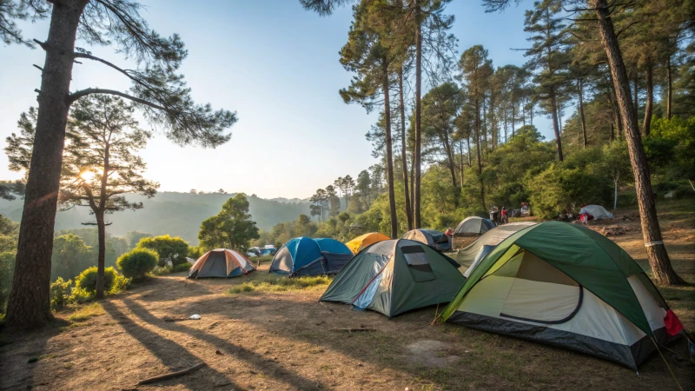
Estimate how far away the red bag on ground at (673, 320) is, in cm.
368.0
